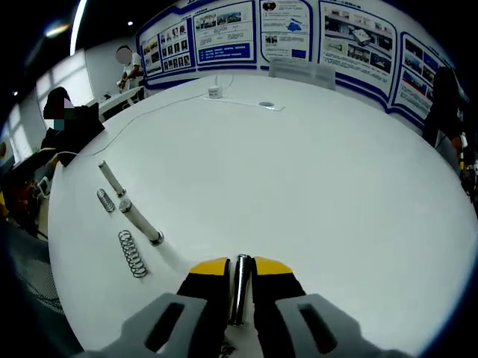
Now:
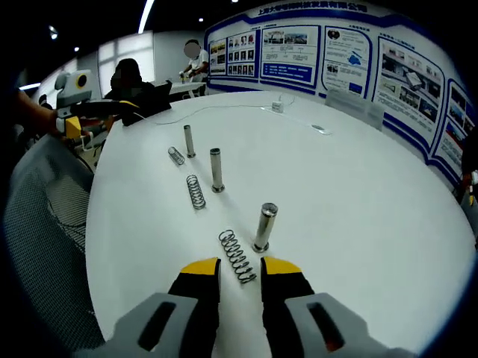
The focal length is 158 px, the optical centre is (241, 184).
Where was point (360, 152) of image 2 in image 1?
[323, 122]
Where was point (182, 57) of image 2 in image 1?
[117, 66]
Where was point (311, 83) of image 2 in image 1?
[251, 58]
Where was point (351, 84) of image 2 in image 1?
[293, 51]
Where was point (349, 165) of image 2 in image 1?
[315, 144]
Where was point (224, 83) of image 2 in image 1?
[162, 81]
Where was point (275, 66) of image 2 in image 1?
[210, 50]
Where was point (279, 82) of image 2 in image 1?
[217, 65]
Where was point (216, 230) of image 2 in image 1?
hidden
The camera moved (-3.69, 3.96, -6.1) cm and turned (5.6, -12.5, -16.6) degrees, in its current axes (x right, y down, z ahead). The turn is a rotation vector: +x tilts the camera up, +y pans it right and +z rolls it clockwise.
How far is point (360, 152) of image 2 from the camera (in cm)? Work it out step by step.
In image 1: (323, 122)
Lens distortion: too large to triangulate
Estimated depth ≈ 32.6 cm
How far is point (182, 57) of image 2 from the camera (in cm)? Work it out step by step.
In image 1: (117, 66)
Lens distortion: too large to triangulate
Estimated depth ≈ 311.4 cm
